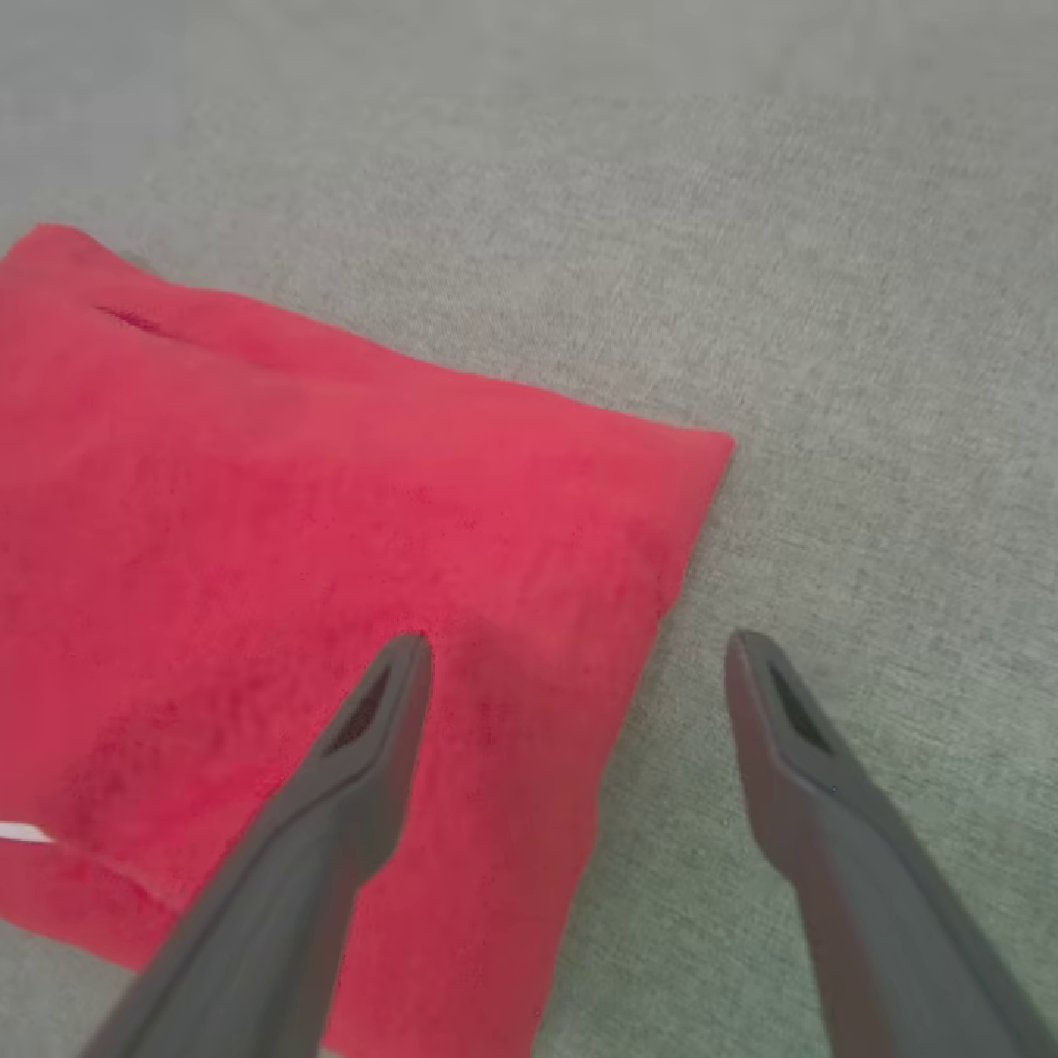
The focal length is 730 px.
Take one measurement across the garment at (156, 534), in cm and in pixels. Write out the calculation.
True size ~ 15.4 cm
Opposite edges: (25, 924), (236, 297)
Size in pixels = sqrt((236 - 25)**2 + (924 - 297)**2) = 662 px
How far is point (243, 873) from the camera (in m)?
0.067
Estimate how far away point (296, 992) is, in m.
0.061
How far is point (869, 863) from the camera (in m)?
0.072
